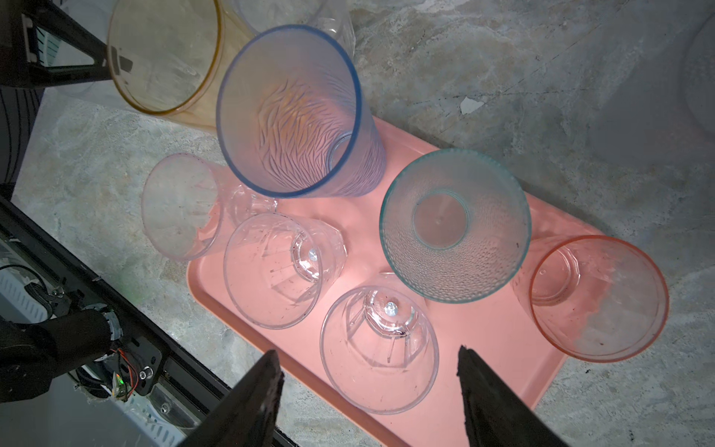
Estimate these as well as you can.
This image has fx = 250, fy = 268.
Compute the depth of the teal tumbler in camera coordinates. In metres, please.
Answer: 0.14
how wide the teal tumbler is (metres)?
Answer: 0.08
